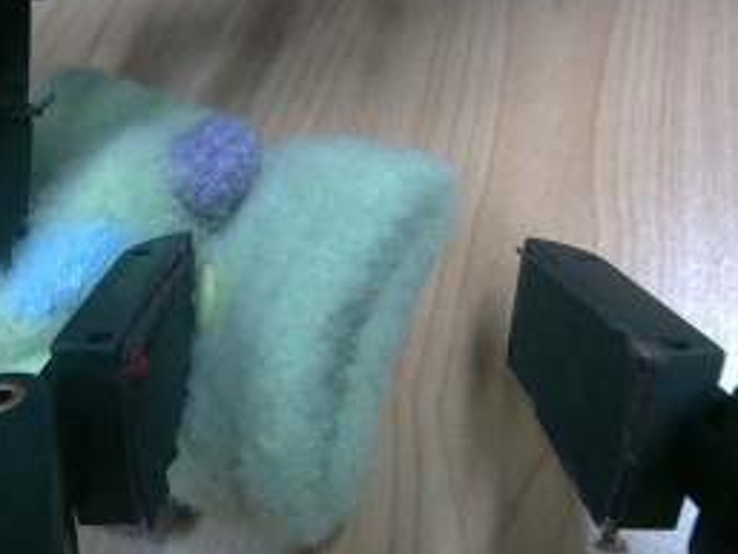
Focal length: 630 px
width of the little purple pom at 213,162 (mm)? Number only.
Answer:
14
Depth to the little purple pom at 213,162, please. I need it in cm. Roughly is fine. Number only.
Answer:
10
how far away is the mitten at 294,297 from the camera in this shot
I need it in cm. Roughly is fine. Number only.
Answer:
9
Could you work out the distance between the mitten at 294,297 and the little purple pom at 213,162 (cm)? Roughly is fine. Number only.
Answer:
3
